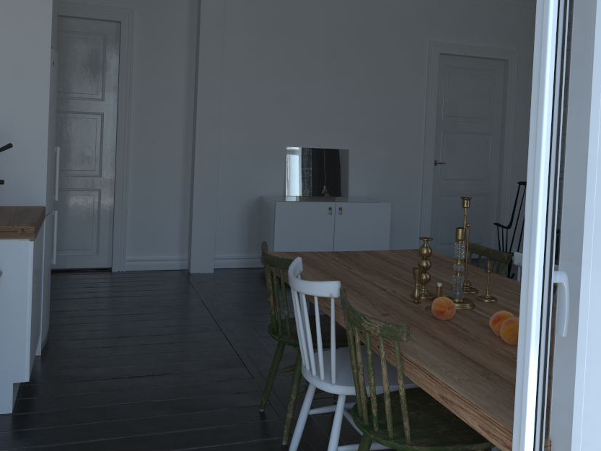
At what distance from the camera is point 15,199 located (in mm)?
3686

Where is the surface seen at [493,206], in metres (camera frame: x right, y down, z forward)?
(2.27, -0.22, 7.45)

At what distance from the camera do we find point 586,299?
48.0 ft

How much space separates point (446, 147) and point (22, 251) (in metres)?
5.18

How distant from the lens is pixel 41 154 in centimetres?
369

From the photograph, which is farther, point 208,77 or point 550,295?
point 550,295

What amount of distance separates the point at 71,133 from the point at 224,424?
376cm

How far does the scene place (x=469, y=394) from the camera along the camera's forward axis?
1651mm

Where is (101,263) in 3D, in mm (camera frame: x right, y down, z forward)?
(-1887, 348, 6141)

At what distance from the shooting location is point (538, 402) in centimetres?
722

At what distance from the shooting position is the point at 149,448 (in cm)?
283

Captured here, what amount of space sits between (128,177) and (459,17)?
3.99m

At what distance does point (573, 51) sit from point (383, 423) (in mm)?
14704

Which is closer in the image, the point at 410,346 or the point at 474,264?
the point at 410,346

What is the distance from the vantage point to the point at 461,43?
696 cm

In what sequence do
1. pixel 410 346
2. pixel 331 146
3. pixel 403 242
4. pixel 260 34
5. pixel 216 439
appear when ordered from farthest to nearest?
pixel 403 242, pixel 331 146, pixel 260 34, pixel 216 439, pixel 410 346

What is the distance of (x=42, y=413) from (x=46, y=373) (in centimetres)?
51

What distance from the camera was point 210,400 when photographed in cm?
333

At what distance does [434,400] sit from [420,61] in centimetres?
520

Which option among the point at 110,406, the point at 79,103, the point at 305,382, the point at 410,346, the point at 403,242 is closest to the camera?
the point at 410,346

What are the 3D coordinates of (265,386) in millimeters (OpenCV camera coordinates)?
(-188, 856, 3532)

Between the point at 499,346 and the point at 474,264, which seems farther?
the point at 474,264

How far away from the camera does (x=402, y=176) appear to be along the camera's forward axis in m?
6.96
